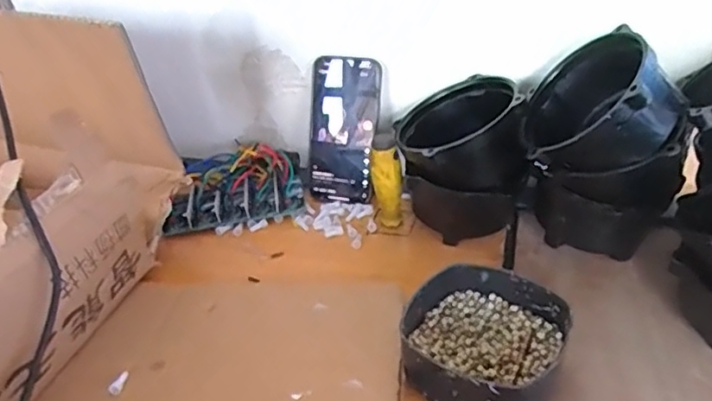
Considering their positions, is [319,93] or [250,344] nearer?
[250,344]

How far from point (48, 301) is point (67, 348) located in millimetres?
83

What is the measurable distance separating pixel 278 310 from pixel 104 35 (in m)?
0.289

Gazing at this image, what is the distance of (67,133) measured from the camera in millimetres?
506

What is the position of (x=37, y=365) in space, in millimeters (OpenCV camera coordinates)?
(-236, 123, 445)

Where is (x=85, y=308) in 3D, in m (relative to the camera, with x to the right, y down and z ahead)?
(-0.226, 0.091, 0.502)

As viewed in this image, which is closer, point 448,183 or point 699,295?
point 699,295

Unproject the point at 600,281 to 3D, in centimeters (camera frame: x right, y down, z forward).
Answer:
(23.5, 7.8, 57.8)

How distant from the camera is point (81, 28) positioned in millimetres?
520

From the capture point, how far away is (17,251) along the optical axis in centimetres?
43.5

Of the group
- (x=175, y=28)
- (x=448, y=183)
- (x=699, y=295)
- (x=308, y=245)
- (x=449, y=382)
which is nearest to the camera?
(x=449, y=382)

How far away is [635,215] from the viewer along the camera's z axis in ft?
1.800

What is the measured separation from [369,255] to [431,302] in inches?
4.49

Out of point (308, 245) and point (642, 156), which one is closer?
point (642, 156)

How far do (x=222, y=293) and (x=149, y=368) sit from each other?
10.0cm

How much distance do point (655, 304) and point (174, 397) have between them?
16.66 inches

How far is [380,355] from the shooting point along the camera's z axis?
0.488m

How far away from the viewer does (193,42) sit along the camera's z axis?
0.749 meters

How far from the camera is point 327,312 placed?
0.537 metres

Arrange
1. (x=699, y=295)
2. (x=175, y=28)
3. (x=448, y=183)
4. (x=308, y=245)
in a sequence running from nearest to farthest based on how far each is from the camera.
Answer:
(x=699, y=295) → (x=448, y=183) → (x=308, y=245) → (x=175, y=28)

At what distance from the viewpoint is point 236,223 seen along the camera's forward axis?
68.1cm

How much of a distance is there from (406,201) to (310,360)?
0.836 ft

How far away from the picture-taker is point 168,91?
0.772 metres
